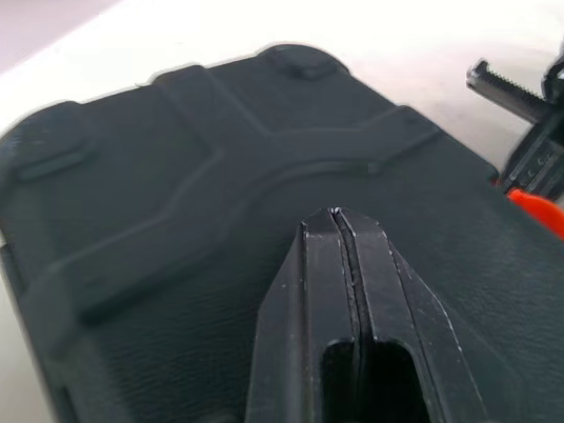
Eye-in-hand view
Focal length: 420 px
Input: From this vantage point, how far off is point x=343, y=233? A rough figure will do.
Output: 0.08 metres.
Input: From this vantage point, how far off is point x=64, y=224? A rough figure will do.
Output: 0.10 metres.
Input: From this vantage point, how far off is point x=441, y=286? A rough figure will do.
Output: 0.10 metres.
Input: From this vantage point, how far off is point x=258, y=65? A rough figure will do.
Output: 0.16 metres.
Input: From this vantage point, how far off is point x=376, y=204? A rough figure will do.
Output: 0.11 metres.
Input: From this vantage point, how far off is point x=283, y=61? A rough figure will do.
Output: 0.16 metres.
